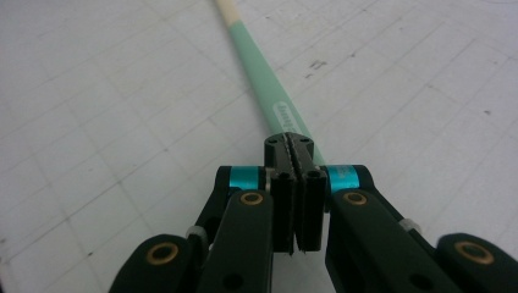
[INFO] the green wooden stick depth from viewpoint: 12.5 cm.
